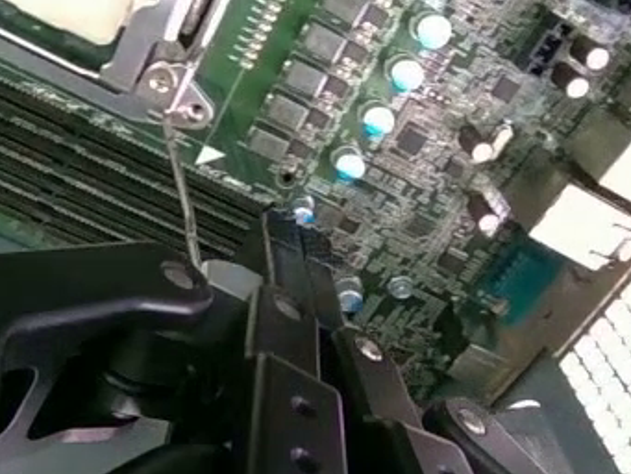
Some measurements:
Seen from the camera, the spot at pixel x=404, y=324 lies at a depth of 24.5 centimetres.
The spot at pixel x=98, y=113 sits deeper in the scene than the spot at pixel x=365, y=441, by 10.3 centimetres.
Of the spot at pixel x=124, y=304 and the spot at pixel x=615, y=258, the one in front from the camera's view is the spot at pixel x=124, y=304.
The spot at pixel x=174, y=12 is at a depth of 19.0 centimetres.
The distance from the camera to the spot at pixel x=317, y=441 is 8.5 centimetres.
